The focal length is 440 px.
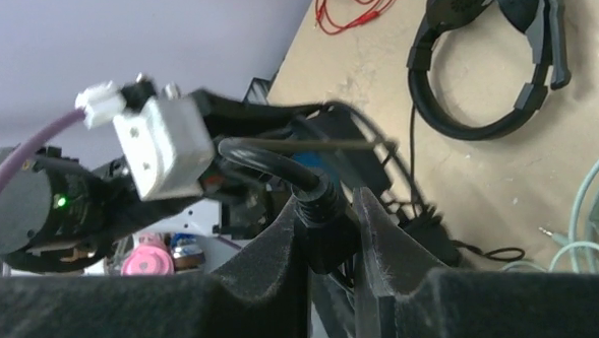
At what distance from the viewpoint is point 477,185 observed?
0.459 metres

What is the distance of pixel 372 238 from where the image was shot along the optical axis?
96 mm

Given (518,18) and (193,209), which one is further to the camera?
(193,209)

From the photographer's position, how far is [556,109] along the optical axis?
1.275ft

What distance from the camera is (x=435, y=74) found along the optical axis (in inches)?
20.03

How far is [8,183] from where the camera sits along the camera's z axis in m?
0.259

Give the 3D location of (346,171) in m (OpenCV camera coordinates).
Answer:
(0.032, 0.001, 0.297)

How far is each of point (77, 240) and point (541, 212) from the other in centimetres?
38.2

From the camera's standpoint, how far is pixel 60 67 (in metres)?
0.727

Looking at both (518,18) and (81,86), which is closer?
(518,18)

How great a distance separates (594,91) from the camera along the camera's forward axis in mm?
361

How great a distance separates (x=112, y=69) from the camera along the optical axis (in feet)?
2.493

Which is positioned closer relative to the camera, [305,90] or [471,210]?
[471,210]

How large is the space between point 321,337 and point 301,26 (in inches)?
19.91

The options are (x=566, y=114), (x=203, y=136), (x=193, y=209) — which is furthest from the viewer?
(x=193, y=209)

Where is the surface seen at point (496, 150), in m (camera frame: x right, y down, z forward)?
(0.205, -0.019, 0.441)

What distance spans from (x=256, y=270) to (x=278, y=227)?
25mm

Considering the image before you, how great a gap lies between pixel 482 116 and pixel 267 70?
50.8cm

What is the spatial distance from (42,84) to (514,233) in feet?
2.389

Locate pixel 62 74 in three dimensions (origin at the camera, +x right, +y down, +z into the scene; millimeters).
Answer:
(-380, -153, 737)

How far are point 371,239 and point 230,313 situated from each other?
5.6 centimetres

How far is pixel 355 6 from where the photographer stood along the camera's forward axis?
25.05 inches

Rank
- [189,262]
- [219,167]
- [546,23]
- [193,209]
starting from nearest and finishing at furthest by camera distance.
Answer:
[219,167]
[546,23]
[193,209]
[189,262]
